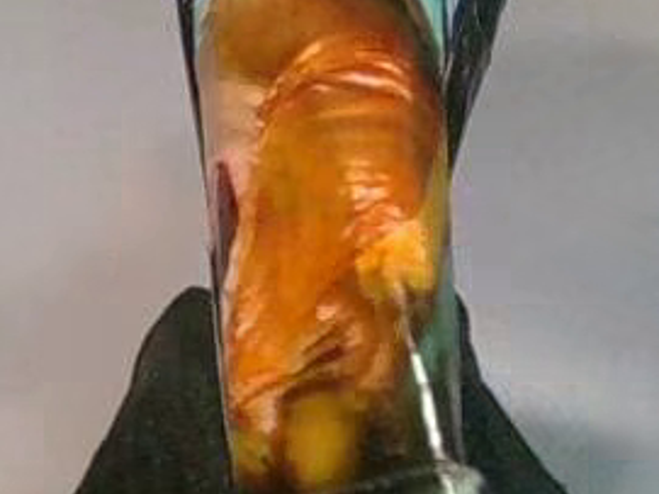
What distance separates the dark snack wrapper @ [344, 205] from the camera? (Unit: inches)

2.4 in or so.

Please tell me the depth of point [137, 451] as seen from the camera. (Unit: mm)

Roughly 67 mm.

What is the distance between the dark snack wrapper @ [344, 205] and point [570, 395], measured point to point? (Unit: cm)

Looks like 15.3 cm.

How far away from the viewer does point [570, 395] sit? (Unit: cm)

The depth is 20.4 cm.

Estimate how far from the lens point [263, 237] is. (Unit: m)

It's 0.064 m away.

